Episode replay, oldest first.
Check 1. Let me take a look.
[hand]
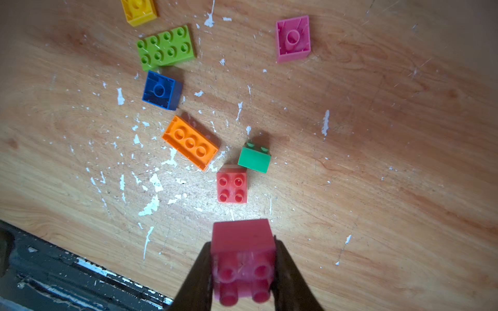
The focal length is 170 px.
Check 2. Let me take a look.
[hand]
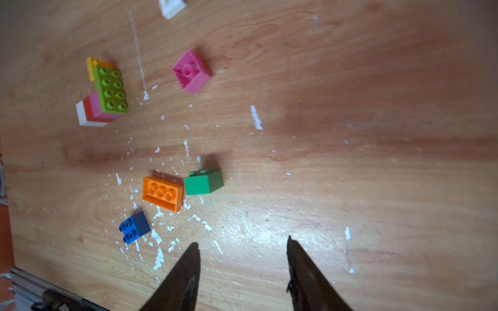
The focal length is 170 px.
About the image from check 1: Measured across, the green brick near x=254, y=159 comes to three centimetres.
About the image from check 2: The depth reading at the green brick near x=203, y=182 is nineteen centimetres.
